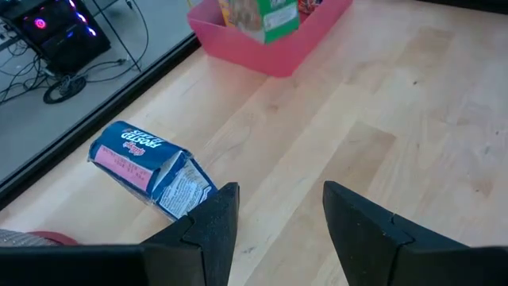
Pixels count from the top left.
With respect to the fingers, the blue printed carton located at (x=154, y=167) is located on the left.
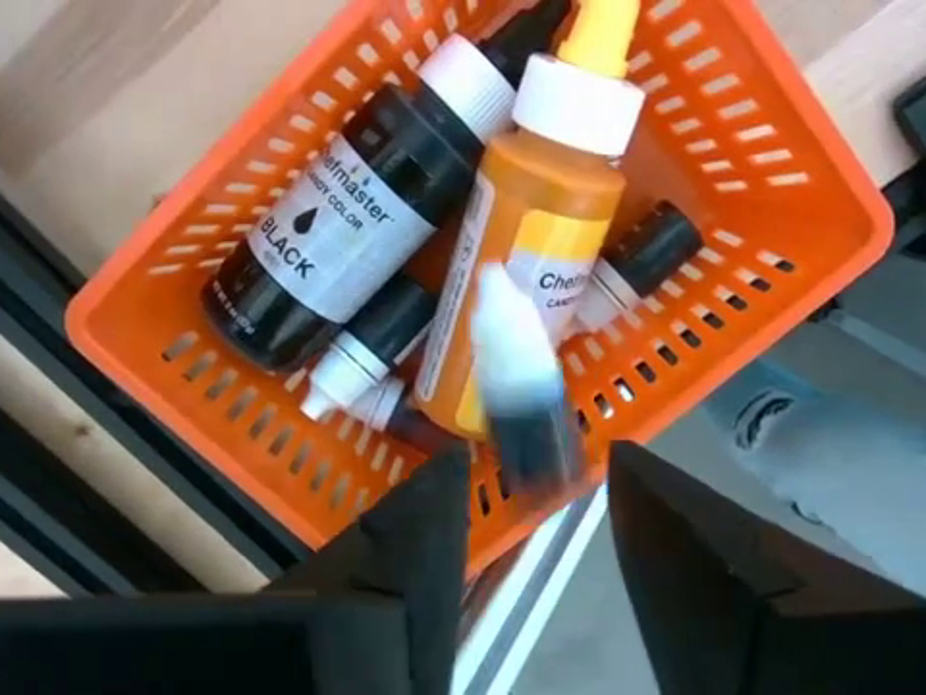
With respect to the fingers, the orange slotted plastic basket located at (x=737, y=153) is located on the right.
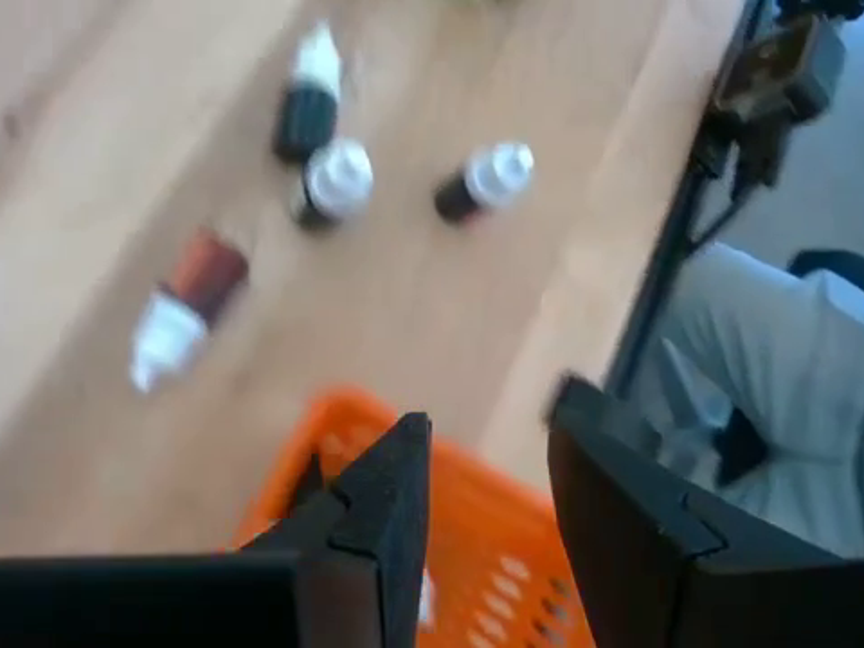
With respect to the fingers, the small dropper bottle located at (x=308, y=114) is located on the left.
